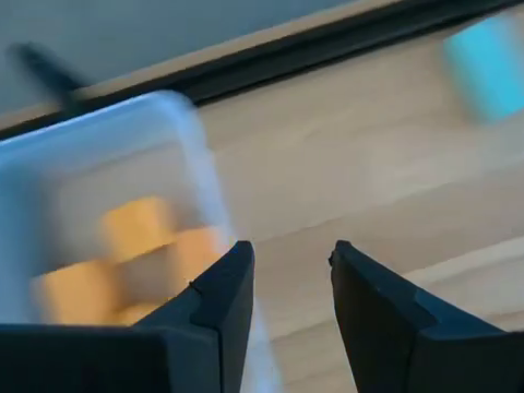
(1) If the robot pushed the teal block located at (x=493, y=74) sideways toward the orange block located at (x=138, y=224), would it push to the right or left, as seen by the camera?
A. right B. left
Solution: B.
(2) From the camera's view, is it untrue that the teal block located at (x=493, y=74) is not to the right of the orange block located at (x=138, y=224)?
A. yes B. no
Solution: A.
